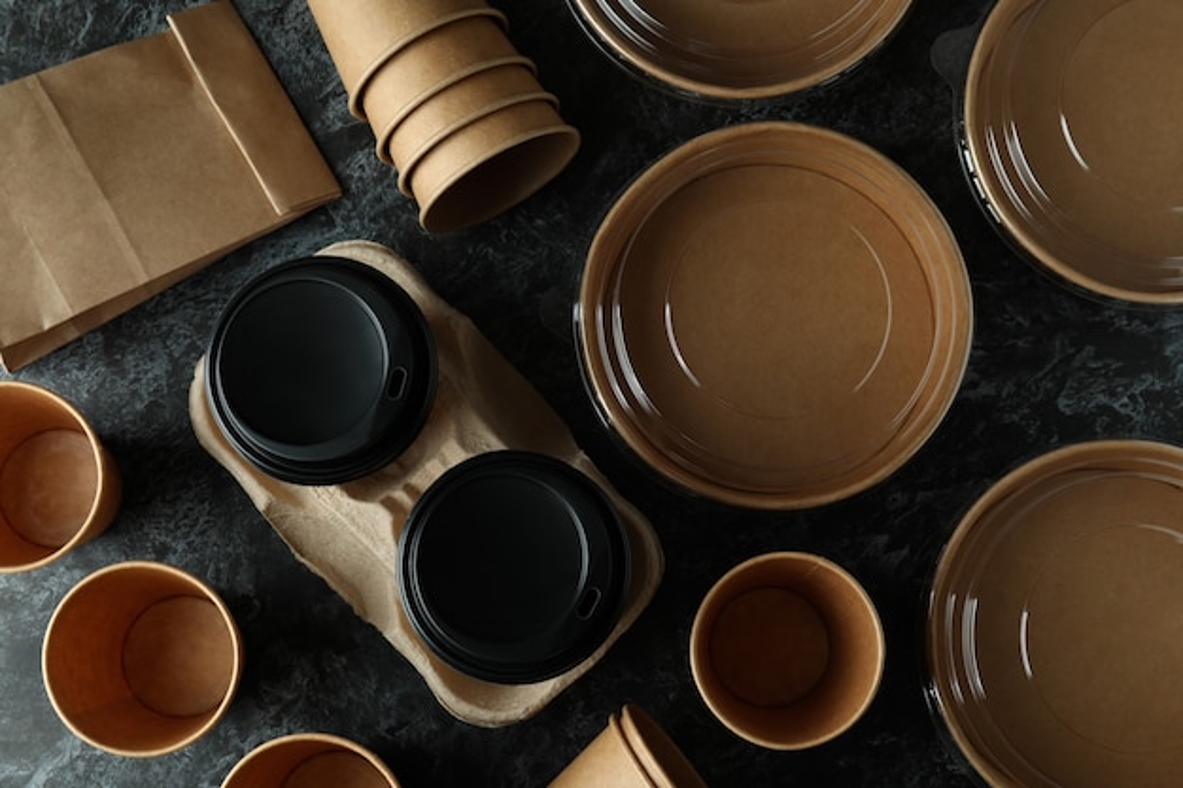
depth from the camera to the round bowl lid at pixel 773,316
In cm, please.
67.3 cm from the camera.
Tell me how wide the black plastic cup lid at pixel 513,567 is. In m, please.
That'd be about 0.090 m.
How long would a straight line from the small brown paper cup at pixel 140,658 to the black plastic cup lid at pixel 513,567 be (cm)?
roughly 17.3 cm
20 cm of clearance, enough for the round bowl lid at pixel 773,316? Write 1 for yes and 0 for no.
1
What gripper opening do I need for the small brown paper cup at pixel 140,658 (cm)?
8.0 cm, roughly.
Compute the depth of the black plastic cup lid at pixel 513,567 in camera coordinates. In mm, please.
About 650 mm from the camera.
